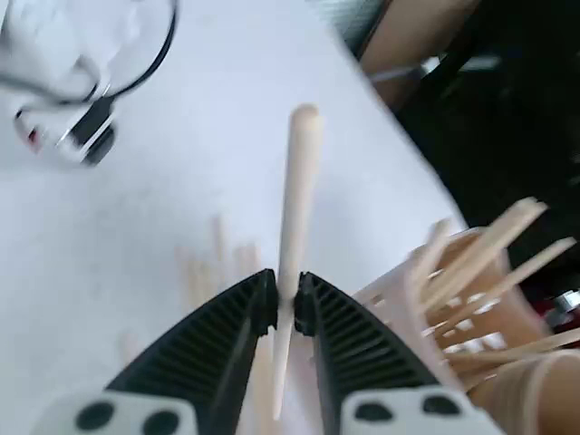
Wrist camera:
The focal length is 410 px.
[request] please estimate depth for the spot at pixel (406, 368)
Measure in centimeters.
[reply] 9.0 cm
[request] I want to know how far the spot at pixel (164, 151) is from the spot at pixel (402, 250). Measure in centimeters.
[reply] 23.9 cm
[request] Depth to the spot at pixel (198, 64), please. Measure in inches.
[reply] 15.5 in
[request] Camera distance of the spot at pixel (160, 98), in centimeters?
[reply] 36.5 cm
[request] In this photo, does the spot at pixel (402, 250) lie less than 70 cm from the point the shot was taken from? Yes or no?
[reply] yes
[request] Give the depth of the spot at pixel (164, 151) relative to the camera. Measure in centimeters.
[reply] 34.5 cm
